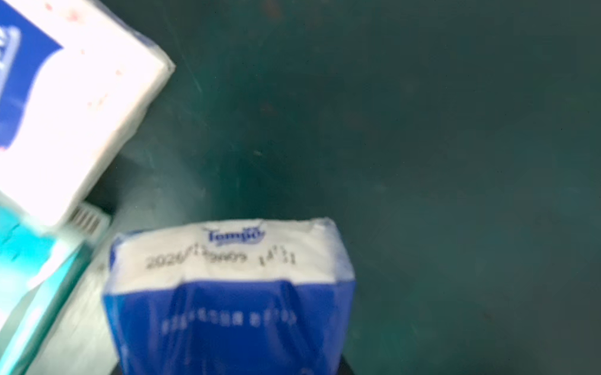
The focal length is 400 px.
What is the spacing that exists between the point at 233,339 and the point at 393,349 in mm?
119

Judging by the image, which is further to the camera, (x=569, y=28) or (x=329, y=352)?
(x=569, y=28)

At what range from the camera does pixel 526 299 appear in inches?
7.03

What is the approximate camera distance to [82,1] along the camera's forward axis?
88mm

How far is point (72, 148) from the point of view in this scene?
9.5 centimetres

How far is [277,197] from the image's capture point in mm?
144

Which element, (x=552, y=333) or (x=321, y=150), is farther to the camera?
(x=552, y=333)

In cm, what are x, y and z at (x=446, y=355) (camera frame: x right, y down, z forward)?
(5.3, 5.9, 17.7)

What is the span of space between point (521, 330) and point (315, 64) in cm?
12.6

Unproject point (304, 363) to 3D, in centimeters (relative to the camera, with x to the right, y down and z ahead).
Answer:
(0.0, 2.6, 6.9)

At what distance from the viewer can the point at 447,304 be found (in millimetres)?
171

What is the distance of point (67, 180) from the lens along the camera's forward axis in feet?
0.317

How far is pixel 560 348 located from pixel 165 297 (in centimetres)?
17.8

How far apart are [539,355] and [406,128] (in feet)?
0.336

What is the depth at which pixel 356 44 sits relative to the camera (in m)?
0.136

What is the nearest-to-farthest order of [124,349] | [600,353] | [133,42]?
[124,349]
[133,42]
[600,353]

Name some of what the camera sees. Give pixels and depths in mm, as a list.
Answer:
- dark blue tissue packet (226, 331): 65 mm

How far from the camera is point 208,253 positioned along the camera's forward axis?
69 mm
